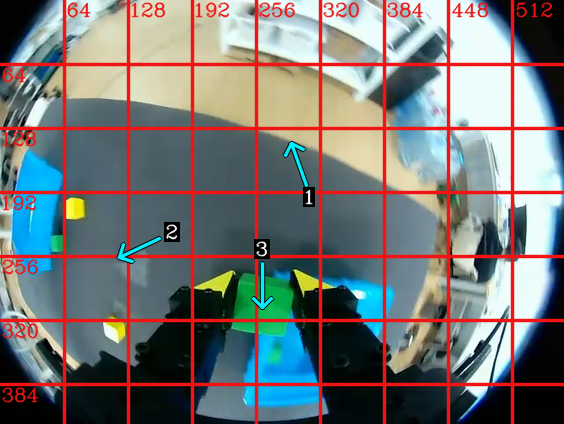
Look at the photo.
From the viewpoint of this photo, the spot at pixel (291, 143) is 26 centimeters away.
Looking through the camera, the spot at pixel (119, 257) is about 21 centimeters away.
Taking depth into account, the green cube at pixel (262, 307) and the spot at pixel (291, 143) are 23 centimeters apart.
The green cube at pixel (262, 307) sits 10 centimeters from the camera.
